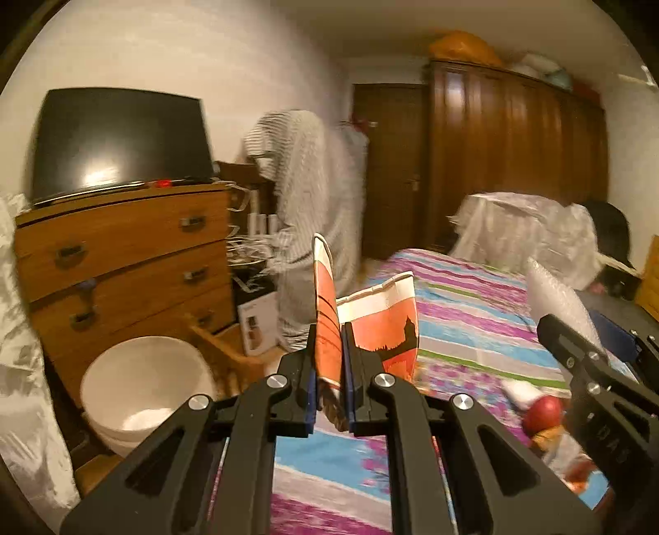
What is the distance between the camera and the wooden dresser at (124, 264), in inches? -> The wooden dresser at (124, 264) sits about 21.3 in away.
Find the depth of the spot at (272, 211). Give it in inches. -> Estimated at 59.5 in.
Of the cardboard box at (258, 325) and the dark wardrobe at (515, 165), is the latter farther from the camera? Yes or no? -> Yes
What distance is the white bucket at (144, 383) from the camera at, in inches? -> 14.5 in, roughly.
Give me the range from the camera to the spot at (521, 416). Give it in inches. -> It's roughly 12.0 in from the lens.
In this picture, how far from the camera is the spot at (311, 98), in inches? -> The depth is 74.2 in.
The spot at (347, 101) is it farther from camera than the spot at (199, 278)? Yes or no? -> Yes
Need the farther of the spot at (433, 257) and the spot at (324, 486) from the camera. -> The spot at (433, 257), it's more distant.
